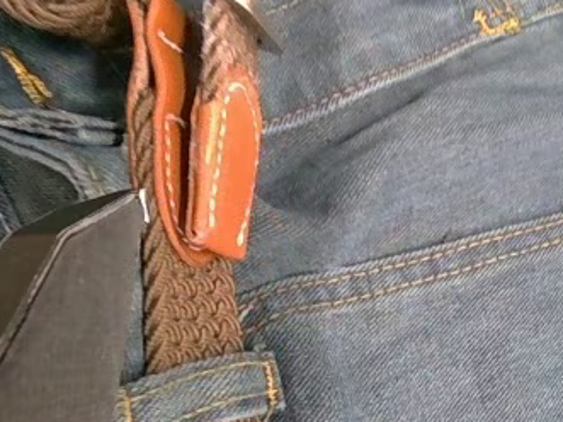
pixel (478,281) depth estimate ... 202 mm.
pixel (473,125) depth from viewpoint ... 204 mm.
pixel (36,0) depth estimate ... 143 mm.
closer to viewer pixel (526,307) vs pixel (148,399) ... Pixel (148,399).
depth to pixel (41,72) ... 154 mm.
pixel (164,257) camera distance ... 134 mm.
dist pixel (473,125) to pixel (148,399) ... 127 mm.
